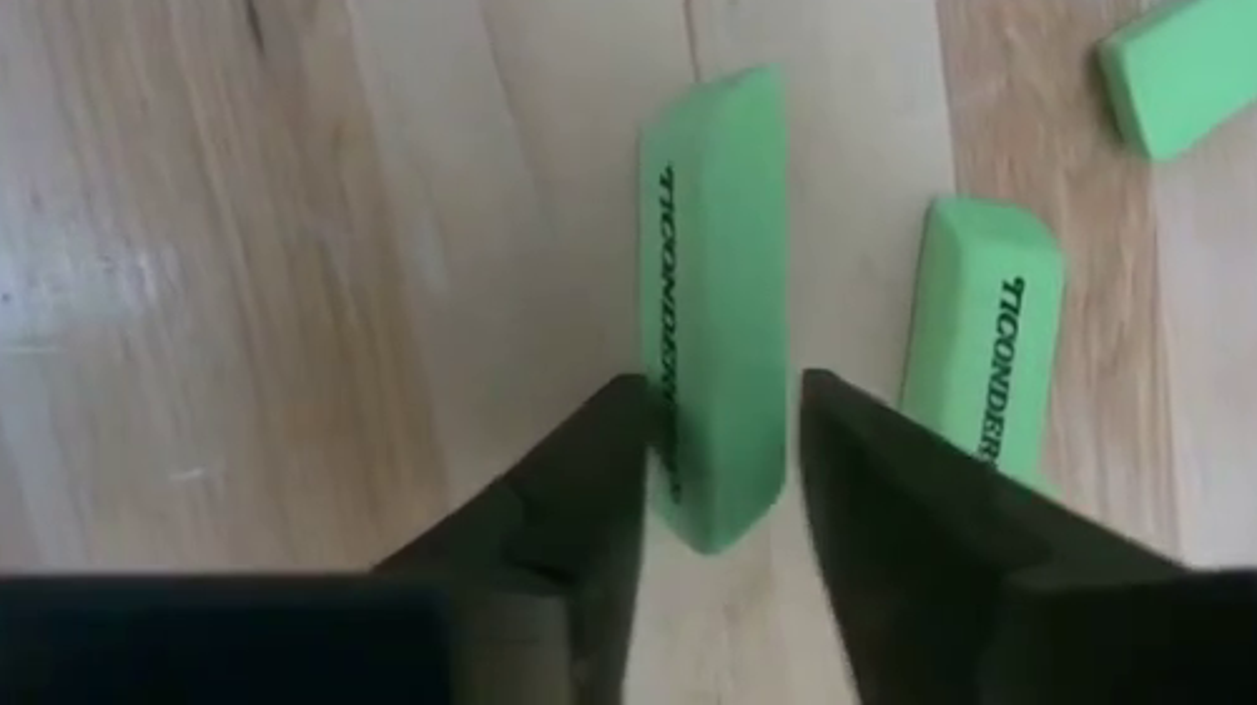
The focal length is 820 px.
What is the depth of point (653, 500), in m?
0.10
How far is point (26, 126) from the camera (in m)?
0.09
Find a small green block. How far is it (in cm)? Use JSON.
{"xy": [982, 357], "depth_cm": 12.5}
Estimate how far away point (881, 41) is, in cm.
12.4
